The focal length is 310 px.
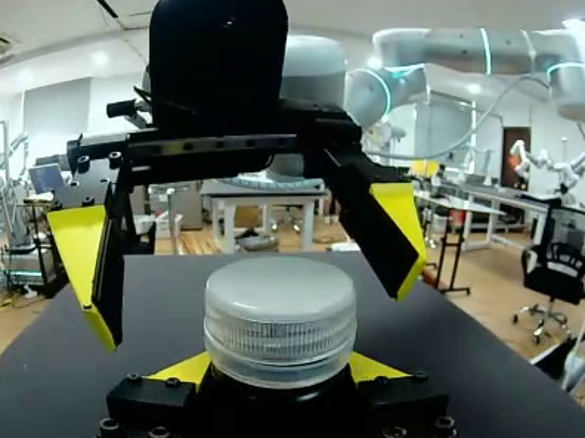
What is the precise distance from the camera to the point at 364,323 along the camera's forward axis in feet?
1.425

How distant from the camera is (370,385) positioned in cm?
7.7

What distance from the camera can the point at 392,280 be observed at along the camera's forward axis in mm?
113

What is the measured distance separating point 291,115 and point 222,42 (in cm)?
5.4

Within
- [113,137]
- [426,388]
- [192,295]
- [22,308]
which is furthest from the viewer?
[22,308]

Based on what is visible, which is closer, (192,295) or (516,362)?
(516,362)

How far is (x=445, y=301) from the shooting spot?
50.6 centimetres

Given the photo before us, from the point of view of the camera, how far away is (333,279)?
0.290ft

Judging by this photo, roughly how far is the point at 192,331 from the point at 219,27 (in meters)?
0.368

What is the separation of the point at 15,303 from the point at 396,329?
2.707m

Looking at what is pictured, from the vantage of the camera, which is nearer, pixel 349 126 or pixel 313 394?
pixel 313 394

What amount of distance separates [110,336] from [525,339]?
2637 mm

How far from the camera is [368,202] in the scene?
120 mm

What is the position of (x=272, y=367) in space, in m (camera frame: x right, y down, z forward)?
(-0.005, 0.037, 0.072)

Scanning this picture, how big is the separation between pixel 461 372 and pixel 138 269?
23.64 inches

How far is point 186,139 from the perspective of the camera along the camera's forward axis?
0.146 m

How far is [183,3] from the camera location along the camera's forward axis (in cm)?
12.0

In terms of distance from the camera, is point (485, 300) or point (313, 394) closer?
point (313, 394)

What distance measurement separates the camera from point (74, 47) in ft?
8.950

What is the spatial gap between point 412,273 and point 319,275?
0.036 m

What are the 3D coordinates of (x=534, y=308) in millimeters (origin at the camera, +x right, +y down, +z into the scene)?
(2234, 787, 2151)

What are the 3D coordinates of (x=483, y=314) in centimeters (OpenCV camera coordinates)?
(163.1, 78.6, 220.3)

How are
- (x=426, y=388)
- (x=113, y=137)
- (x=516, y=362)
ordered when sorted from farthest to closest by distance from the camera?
(x=516, y=362)
(x=113, y=137)
(x=426, y=388)
